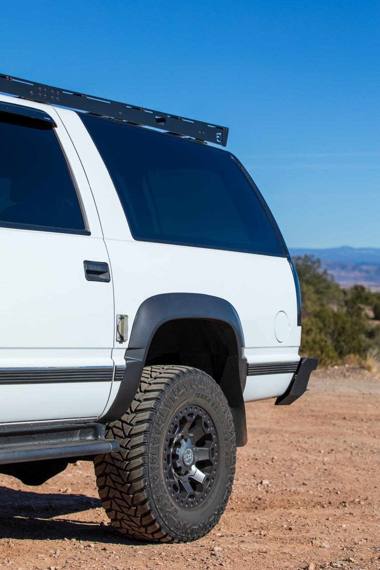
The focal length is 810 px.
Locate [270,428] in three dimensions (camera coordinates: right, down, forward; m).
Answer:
(1.00, 1.77, 10.00)

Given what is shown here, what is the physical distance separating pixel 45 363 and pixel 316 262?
160 feet

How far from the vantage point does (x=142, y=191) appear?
484cm

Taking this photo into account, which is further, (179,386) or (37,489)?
(37,489)

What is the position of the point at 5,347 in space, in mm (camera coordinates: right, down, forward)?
(-824, 280, 3609)

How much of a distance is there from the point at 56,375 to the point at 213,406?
1198mm

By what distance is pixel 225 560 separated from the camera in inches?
164

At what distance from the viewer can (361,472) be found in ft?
24.3

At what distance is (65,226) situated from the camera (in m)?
4.07

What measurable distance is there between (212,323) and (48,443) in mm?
1335

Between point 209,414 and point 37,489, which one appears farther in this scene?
point 37,489

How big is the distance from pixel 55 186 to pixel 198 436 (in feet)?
5.36

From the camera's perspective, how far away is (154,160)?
5.04 m

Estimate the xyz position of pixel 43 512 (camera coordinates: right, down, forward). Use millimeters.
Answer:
(-1055, 1641, 5850)

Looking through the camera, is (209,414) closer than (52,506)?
Yes

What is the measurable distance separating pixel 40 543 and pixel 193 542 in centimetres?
85

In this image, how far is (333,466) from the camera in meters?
7.67

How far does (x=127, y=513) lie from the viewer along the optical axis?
4332 mm

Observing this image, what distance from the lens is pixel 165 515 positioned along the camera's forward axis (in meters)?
4.34

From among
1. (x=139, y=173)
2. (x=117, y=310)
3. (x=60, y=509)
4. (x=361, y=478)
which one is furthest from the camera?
(x=361, y=478)

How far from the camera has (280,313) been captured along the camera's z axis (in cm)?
527

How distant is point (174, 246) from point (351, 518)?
2.39 meters

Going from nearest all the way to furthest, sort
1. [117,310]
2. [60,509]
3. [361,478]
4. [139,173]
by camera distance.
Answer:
[117,310]
[139,173]
[60,509]
[361,478]
